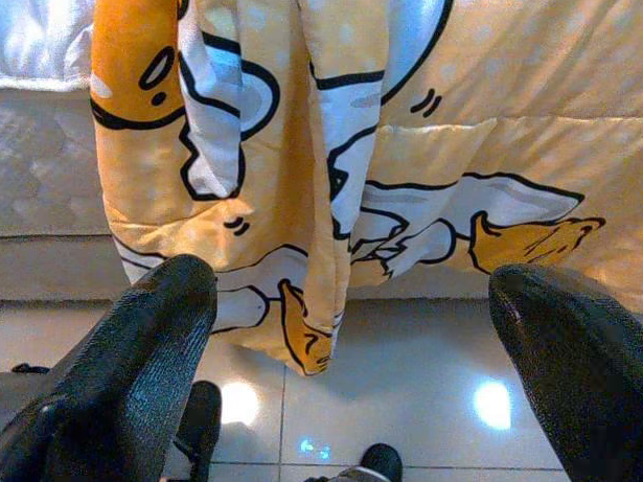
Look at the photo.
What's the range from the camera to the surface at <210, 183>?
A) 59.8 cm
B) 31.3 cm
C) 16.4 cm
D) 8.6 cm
B
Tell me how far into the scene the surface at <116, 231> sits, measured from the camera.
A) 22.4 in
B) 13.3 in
B
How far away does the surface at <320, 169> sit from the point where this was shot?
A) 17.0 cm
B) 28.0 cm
B
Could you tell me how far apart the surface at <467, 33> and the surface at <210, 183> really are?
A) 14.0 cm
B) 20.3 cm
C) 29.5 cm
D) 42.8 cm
B
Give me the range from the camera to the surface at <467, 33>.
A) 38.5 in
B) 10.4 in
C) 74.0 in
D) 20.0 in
B
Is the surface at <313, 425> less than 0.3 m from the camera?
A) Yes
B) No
B
